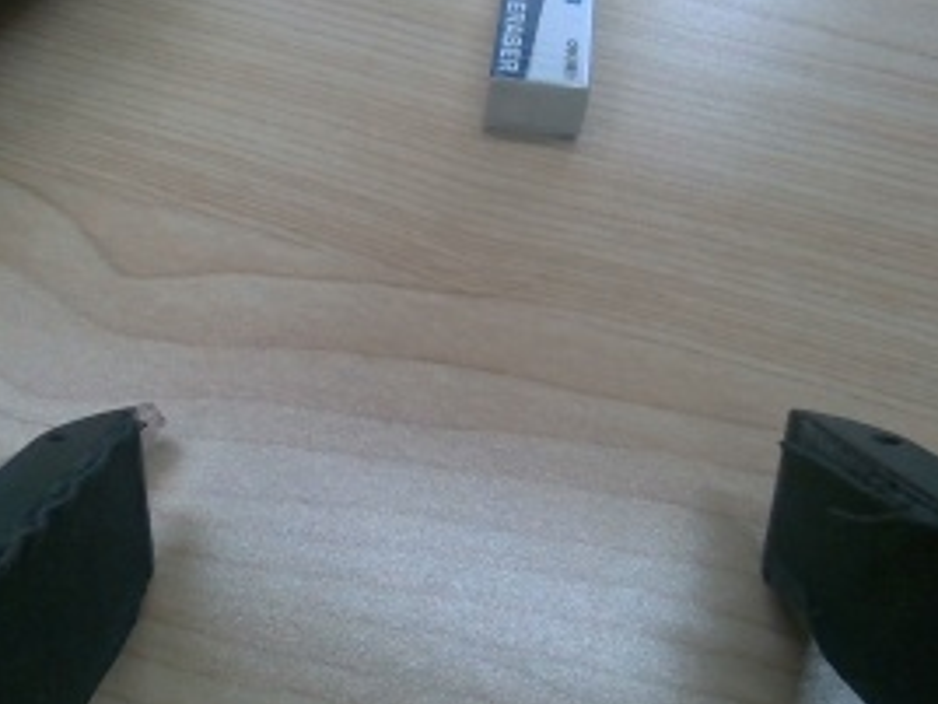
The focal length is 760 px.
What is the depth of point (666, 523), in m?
0.104
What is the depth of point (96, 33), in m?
0.154
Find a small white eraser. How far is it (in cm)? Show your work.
Position in the image: (544, 29)
Opposite edges: (496, 53), (590, 64)
Size in pixels = √((590 - 496)² + (64 - 53)²) = 95 px
True size ≈ 1.6 cm
Depth = focal length · true size / size in pixels = 760 · 1.6 / 95 = 12.8 cm
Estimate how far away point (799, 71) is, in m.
0.148
